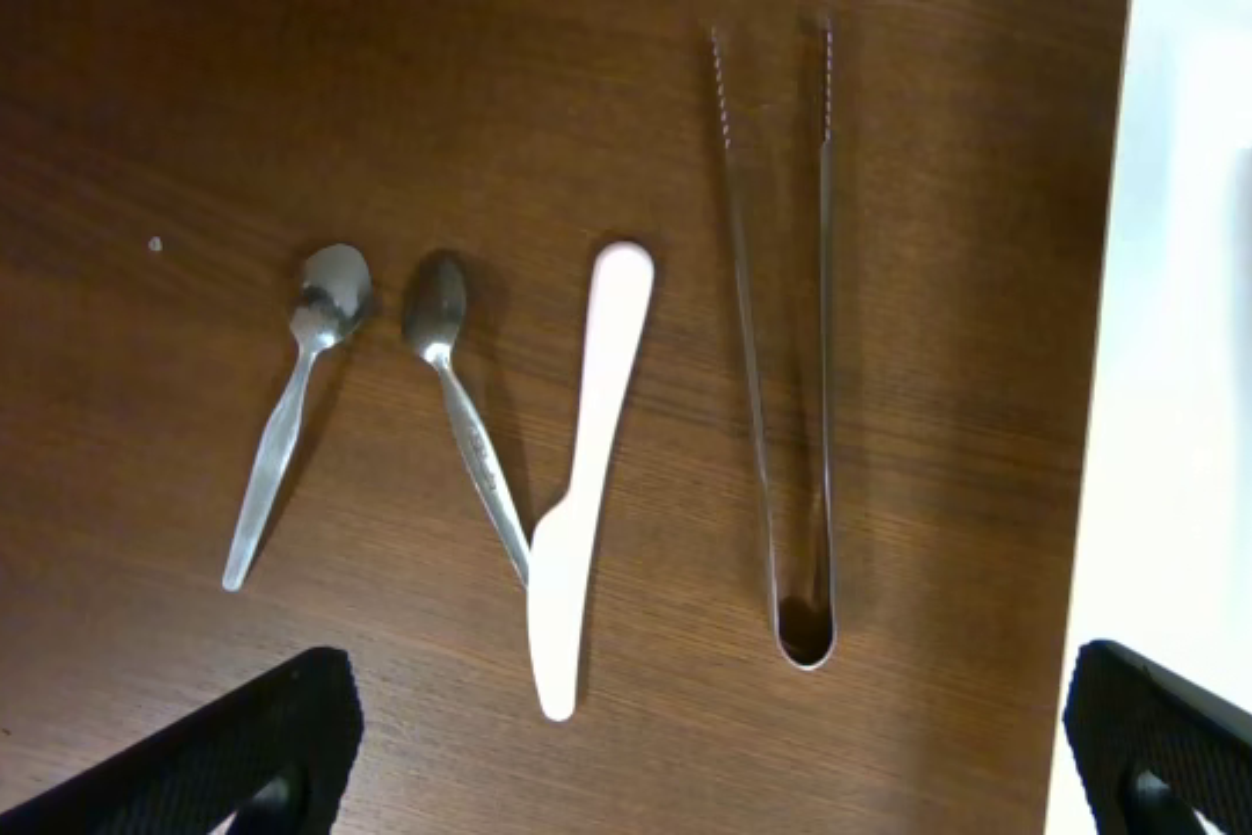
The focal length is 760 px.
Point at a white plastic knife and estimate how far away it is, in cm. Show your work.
Pixel: (564, 534)
Edges: (539, 696), (623, 242)
Span in pixels = √((623 − 539)² + (696 − 242)²) = 462 px
Actual span ≈ 17.0 cm
Distance from the camera = focal length × actual span / span in pixels = 760 × 17.0 / 462 = 28.0 cm
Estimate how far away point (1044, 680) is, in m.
0.265
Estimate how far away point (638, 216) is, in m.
0.280
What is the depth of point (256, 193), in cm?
29.1
